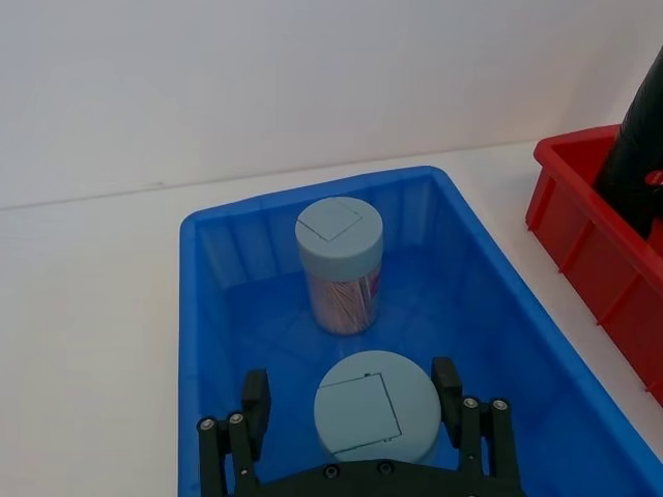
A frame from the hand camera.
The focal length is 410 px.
Distance from camera: which is greater, the spot at 177,178 or the spot at 588,335? spot at 177,178
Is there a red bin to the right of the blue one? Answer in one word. Yes
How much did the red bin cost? I can't tell the red bin's price from this photo.
How far off is the spot at pixel 375,425 from whoever took this picture (cm)? 15.6
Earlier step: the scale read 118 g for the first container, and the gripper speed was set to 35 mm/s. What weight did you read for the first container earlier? 118 g
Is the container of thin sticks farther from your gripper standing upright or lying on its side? It is standing upright.
